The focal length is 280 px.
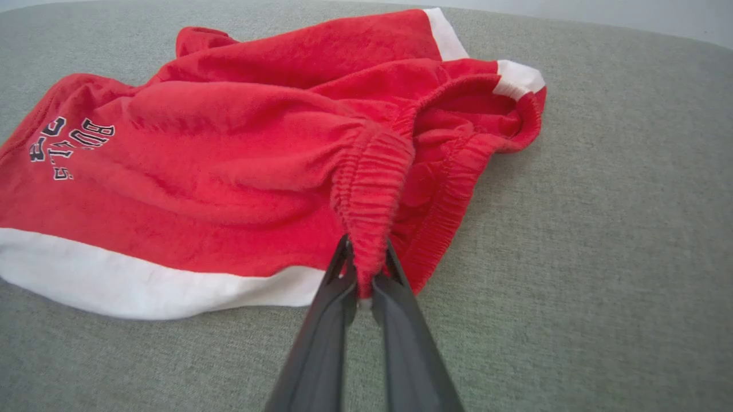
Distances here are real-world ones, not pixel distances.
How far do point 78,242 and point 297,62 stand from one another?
157 millimetres

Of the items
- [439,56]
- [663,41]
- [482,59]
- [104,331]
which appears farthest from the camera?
[663,41]

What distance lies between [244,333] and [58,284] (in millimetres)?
104

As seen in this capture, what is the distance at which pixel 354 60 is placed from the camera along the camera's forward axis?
0.579 feet

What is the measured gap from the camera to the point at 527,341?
0.414 feet

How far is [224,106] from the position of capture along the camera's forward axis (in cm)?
13.6

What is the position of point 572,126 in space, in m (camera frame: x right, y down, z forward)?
(0.140, -0.052, 0.185)

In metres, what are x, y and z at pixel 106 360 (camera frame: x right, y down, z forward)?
(-0.127, 0.077, 0.134)

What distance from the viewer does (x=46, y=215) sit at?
0.497 feet

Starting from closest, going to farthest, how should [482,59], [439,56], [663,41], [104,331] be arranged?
[104,331] < [439,56] < [482,59] < [663,41]

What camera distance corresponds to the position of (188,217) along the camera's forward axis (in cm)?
14.4

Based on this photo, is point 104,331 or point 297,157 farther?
point 104,331

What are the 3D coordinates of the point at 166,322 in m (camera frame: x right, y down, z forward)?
(-0.097, 0.058, 0.138)

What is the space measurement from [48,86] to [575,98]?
1.418 feet

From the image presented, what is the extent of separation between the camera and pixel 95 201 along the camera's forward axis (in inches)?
6.03

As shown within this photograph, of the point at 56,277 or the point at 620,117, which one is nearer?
the point at 56,277

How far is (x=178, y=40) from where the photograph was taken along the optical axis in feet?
0.603

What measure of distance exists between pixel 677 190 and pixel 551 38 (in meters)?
0.169

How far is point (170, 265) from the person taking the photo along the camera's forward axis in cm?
13.9

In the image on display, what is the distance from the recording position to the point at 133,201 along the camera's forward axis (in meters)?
0.151

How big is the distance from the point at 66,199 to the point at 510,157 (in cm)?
26.1

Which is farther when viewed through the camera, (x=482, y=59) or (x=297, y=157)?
(x=482, y=59)

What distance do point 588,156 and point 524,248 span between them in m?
0.083
